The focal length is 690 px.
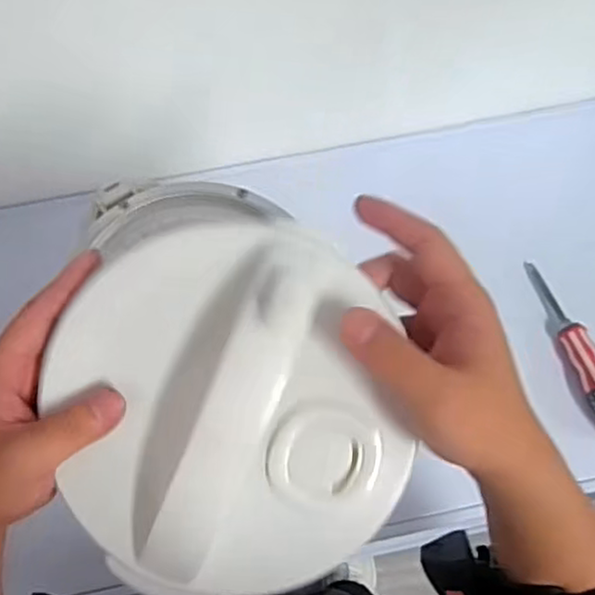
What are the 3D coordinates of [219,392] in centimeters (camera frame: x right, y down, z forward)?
(-3.8, 4.8, 33.6)

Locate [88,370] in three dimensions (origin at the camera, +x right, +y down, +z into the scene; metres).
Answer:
(-0.113, 0.040, 0.364)

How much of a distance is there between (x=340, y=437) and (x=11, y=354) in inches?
7.20

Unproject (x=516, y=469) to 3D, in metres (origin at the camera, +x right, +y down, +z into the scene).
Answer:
(0.112, 0.089, 0.357)

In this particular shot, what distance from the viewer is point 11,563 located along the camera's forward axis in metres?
0.790

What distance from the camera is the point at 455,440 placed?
13.68 inches

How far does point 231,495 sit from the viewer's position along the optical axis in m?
0.348

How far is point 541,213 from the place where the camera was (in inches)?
33.61

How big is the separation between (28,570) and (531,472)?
0.683m

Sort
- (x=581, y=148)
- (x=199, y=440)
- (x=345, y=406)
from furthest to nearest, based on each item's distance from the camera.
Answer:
(x=581, y=148), (x=345, y=406), (x=199, y=440)

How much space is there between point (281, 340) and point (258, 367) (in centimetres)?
1.7

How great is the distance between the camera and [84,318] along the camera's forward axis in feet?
1.195

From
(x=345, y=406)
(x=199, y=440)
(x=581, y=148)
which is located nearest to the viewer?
(x=199, y=440)

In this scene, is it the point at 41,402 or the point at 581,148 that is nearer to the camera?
the point at 41,402

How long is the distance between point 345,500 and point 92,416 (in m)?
0.143

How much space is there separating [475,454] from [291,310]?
4.64 inches

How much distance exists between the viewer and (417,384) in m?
0.340

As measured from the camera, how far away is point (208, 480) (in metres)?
0.341

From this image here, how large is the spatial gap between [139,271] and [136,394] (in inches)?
2.59

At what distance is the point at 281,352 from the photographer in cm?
33.9

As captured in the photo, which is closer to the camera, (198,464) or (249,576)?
(198,464)

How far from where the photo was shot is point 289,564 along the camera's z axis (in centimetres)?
37.3
